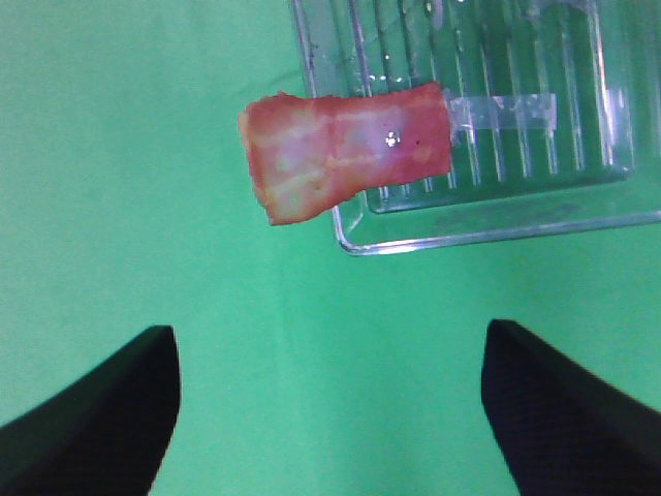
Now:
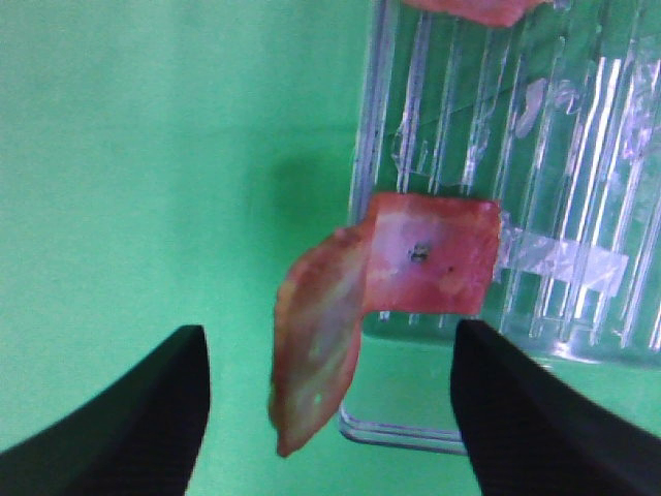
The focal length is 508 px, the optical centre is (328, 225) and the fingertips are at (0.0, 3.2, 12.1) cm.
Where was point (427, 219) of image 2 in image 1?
[390, 111]
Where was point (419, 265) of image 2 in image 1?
[395, 146]
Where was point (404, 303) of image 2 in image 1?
[392, 177]
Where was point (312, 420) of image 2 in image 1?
[294, 211]
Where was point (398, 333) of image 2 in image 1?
[397, 204]
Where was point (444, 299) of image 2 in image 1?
[420, 166]
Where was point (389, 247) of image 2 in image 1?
[369, 139]
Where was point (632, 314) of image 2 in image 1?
[579, 141]
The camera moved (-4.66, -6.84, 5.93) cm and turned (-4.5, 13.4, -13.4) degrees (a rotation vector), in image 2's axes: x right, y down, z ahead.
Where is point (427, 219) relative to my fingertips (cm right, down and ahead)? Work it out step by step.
Same point in image 1: (390, 111)
Lens distortion: small
With the camera's turn undone = (390, 111) rotated by (4.5, -13.4, 13.4) degrees = (302, 73)
Shift in y = 73 - 219 = -146 px
Pixels from centre = 73 - 225 = -152 px
Depth = (focal length * move down - pixels from centre * move ahead) / shift = (508 * (-6.84) - (-152) * 5.93) / (-146) = (-3474.72 - (-901.36)) / (-146) = -2573.36 / (-146) = 17.6 cm
Right of the camera = (x - centre x) * depth / focal length = (427 - 328) * 17.6 / 508 = 3.4 cm
Down from the camera = (y - centre y) * depth / focal length = (219 - 225) * 17.6 / 508 = -0.2 cm
Offset = (right, down, depth) - fingertips = (3.4, -0.2, 17.6) - (0.0, 3.2, 12.1) = (3.4, -3.4, 5.5) cm
Would closing now pinch that exact spot? no
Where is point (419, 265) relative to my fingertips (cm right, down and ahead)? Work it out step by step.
Same point in image 1: (395, 146)
Lens distortion: small
With the camera's turn undone = (395, 146) rotated by (4.5, -13.4, 13.4) degrees = (298, 110)
Shift in y = 110 - 265 = -155 px
Pixels from centre = 110 - 225 = -115 px
Depth = (focal length * move down - pixels from centre * move ahead) / shift = (508 * (-6.84) - (-115) * 5.93) / (-155) = (-3474.72 - (-681.95)) / (-155) = -2792.77 / (-155) = 18.0 cm
Right of the camera = (x - centre x) * depth / focal length = (419 - 328) * 18.0 / 508 = 3.2 cm
Down from the camera = (y - centre y) * depth / focal length = (265 - 225) * 18.0 / 508 = 1.4 cm
Offset = (right, down, depth) - fingertips = (3.2, 1.4, 18.0) - (0.0, 3.2, 12.1) = (3.2, -1.8, 5.9) cm
Would closing now pinch that exact spot? no
